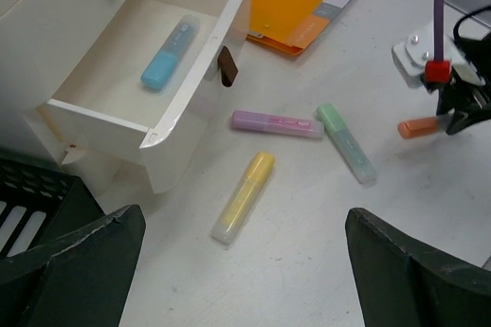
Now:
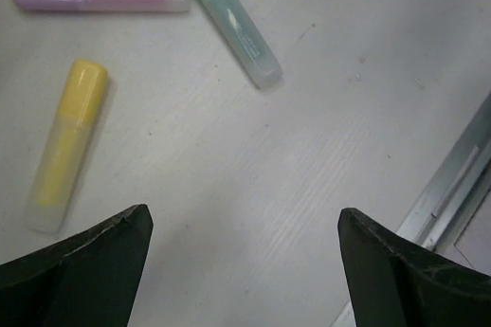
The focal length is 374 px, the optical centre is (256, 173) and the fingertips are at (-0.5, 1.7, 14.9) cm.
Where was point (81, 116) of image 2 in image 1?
[257, 179]
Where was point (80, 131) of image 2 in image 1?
[255, 187]
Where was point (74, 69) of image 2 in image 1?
[257, 155]
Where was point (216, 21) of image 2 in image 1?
[337, 144]
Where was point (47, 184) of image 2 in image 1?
[231, 213]
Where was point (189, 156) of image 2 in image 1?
[314, 215]
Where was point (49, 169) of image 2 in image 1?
[234, 204]
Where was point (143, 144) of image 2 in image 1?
[287, 204]
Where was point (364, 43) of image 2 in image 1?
[429, 167]
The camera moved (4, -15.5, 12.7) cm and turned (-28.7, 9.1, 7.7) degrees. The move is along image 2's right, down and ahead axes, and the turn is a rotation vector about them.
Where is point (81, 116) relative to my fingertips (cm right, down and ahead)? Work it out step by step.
Same point in image 1: (257, 179)
Lens distortion: small
With the camera's turn undone = (257, 179) rotated by (28.7, -9.1, -7.7) degrees = (179, -21)
Disparity in y = -21 - 116 = -137 px
Pixels from centre = -21 - 173 = -194 px
Depth = (focal length * move down - pixels from centre * move ahead) / disparity = (374 * (-15.5) - (-194) * 12.7) / (-137) = (-5797 - (-2463.8)) / (-137) = -3333.2 / (-137) = 24.3 cm
Right of the camera ≈ -11.6 cm
Down from the camera ≈ -3.8 cm
Offset = (right, down, depth) - fingertips = (-11.6, -3.8, 24.3) - (-0.5, 1.7, 14.9) = (-11.1, -5.5, 9.4) cm
Would the fingertips close on that exact spot? no
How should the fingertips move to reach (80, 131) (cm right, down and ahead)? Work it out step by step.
Same point in image 1: (255, 187)
Lens distortion: small
With the camera's turn undone = (255, 187) rotated by (28.7, -9.1, -7.7) degrees = (178, -10)
Disparity in y = -10 - 131 = -141 px
Pixels from centre = -10 - 173 = -183 px
Depth = (focal length * move down - pixels from centre * move ahead) / disparity = (374 * (-15.5) - (-183) * 12.7) / (-141) = (-5797 - (-2324.1)) / (-141) = -3472.9 / (-141) = 24.6 cm
Right of the camera ≈ -11.8 cm
Down from the camera ≈ -2.8 cm
Offset = (right, down, depth) - fingertips = (-11.8, -2.8, 24.6) - (-0.5, 1.7, 14.9) = (-11.3, -4.5, 9.7) cm
Would the fingertips close on that exact spot? no
